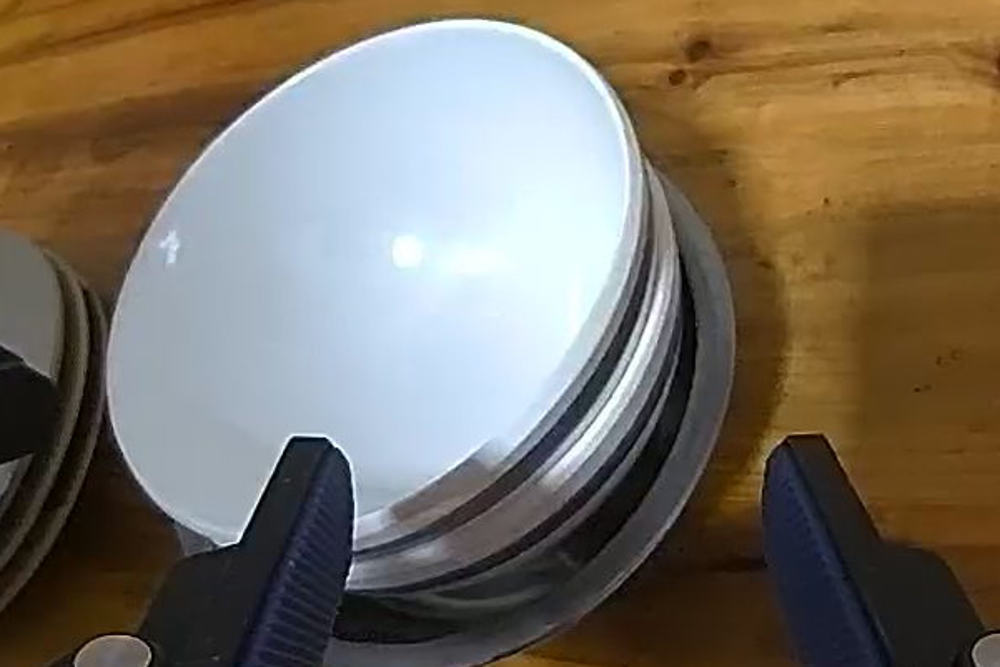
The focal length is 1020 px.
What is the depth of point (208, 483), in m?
0.17
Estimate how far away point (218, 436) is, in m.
0.18
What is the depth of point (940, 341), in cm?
20.8
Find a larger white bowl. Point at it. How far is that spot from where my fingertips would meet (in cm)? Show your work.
Where the fingertips would meet: at (555, 476), depth ≈ 12.9 cm
Larger white bowl: at (396, 261), depth ≈ 20.7 cm
Ahead = object depth − fingertip depth = 20.7 − 12.9 = 7.8 cm
Right of the fingertips ≈ -3.2 cm
Down from the fingertips ≈ -2.3 cm
Straight-line distance = √(ahead² + right² + down²) = √(7.8² + (-3.2)² + (-2.3)²) = 8.7 cm
